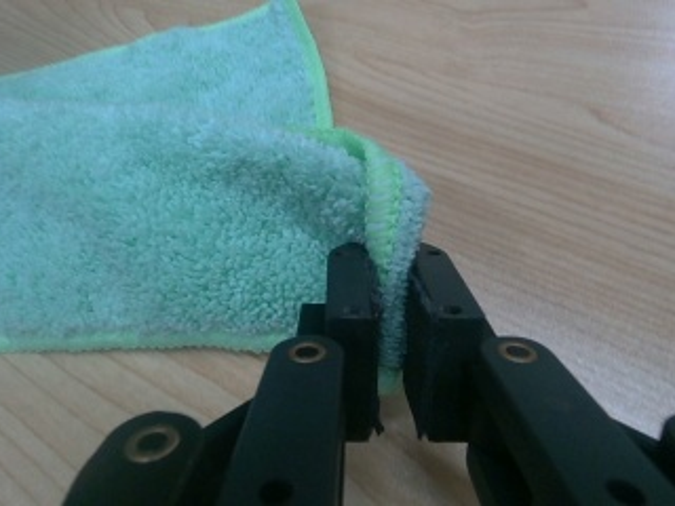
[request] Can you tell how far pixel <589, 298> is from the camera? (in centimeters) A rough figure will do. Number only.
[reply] 11
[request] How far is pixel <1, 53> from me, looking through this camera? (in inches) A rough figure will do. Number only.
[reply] 9
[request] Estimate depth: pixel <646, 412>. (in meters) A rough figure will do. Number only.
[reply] 0.10
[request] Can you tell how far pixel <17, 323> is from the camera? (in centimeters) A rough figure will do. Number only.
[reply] 12
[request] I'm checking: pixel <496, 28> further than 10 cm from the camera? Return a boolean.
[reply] true
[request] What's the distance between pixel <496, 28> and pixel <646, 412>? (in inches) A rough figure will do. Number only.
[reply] 5
